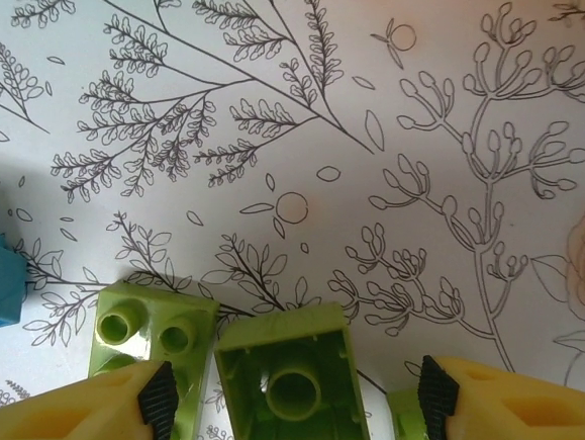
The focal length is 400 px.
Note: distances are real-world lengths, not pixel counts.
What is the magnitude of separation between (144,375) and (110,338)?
2.7 centimetres

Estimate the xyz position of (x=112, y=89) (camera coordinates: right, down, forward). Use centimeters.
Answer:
(-5.0, -3.6, 11.0)

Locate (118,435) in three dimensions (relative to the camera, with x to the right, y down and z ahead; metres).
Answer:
(-0.029, 0.036, 0.065)

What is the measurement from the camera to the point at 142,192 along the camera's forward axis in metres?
0.112

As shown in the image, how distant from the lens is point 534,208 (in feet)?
0.358

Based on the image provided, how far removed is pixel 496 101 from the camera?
10.7 centimetres

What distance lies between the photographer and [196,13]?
0.108m

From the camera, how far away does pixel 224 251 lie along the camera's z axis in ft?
0.370

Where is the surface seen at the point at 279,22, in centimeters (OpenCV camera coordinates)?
(-0.4, -5.3, 10.7)

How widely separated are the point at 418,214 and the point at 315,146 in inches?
1.36

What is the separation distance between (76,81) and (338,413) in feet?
0.377

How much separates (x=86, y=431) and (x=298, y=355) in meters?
0.050

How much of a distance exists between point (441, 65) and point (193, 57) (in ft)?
0.222

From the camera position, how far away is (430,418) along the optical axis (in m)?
0.087

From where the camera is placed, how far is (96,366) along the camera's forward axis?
0.108 meters

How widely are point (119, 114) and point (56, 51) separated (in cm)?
2.5

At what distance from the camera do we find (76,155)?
0.367 feet

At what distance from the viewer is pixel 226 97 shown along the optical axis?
0.359 feet
